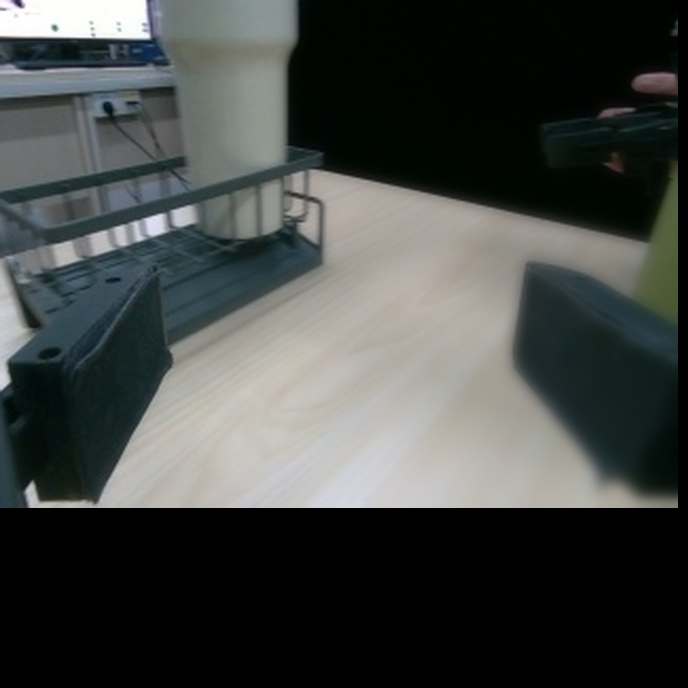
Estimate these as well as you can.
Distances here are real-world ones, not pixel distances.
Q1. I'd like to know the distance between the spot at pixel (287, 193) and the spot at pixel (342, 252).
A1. Roughly 10.3 cm

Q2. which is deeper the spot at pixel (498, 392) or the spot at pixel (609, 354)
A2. The spot at pixel (498, 392)

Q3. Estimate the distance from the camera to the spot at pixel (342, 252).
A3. Roughly 45.7 cm

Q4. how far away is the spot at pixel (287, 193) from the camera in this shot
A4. Roughly 37.9 cm

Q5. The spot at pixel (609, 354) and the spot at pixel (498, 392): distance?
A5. Roughly 22.4 cm

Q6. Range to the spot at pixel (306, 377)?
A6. Roughly 28.5 cm

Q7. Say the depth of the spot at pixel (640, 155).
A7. Roughly 32.7 cm

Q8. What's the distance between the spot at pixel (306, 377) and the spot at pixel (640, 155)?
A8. Roughly 27.1 cm

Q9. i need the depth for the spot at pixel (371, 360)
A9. Roughly 30.5 cm

